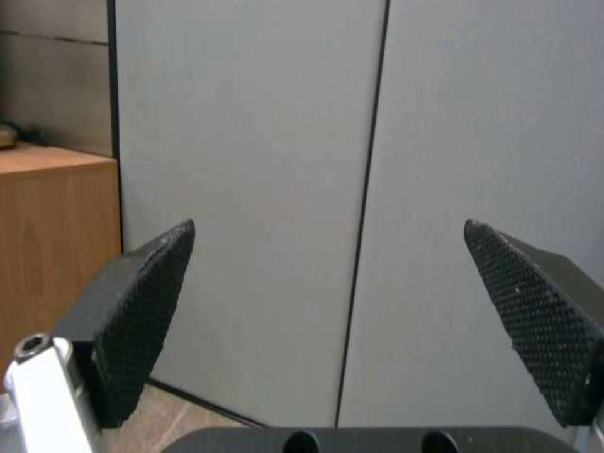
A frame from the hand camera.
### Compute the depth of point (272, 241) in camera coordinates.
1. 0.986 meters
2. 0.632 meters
2

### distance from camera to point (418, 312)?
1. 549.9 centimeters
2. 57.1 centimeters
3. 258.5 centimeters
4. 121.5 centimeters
2

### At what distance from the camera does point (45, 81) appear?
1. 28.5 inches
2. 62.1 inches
1

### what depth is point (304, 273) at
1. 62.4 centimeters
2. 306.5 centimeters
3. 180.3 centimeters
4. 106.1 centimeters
1

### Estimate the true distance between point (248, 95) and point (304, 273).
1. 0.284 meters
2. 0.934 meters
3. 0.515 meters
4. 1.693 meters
1

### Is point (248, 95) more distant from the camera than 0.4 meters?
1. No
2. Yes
2

